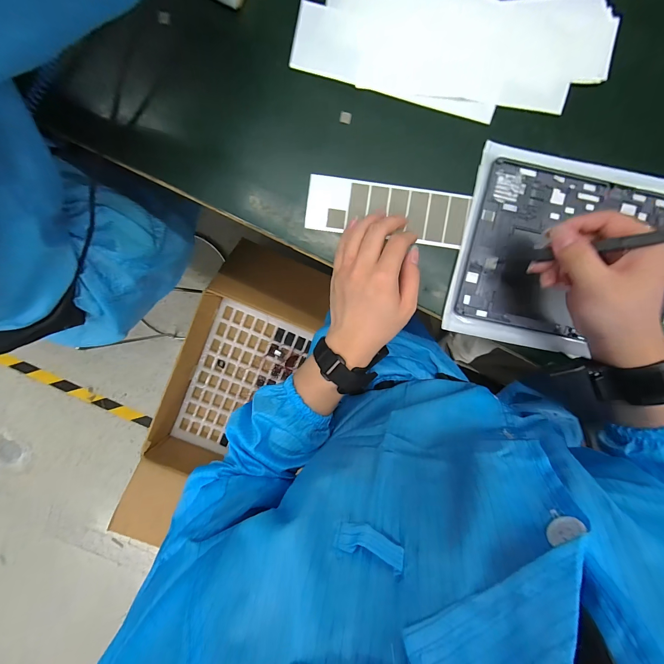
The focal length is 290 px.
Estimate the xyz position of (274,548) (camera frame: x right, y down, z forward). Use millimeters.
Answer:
(-32, 119, 162)

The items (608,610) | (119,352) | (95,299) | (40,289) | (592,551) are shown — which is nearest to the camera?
(608,610)

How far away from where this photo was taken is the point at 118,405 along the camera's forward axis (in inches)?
42.04

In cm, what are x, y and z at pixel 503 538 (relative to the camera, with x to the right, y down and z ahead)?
(9.4, 11.3, 16.1)

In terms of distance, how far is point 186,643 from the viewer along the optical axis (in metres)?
0.136

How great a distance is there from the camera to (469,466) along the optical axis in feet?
0.689

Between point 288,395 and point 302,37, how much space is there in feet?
1.224

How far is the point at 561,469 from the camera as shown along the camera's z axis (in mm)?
198

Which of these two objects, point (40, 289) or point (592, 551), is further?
point (40, 289)

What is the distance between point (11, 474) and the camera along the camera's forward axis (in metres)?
1.113

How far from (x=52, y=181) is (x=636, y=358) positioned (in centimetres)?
56.7

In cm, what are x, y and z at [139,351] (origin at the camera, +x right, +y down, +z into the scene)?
(-68.5, 7.0, 104.4)

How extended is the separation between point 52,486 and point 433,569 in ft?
5.003

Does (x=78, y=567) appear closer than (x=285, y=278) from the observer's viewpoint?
No

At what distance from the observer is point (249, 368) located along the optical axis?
0.930m

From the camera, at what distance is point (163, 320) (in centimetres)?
104.4

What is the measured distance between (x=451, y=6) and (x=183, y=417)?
1.063 metres

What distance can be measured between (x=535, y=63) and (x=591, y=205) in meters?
0.160

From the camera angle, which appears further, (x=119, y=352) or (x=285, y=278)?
(x=119, y=352)

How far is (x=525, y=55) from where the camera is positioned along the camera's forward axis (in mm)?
309

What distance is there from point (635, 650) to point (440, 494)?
9.1 cm

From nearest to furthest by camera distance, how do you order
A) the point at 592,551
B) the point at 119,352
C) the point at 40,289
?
1. the point at 592,551
2. the point at 40,289
3. the point at 119,352

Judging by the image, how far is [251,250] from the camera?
75.9cm
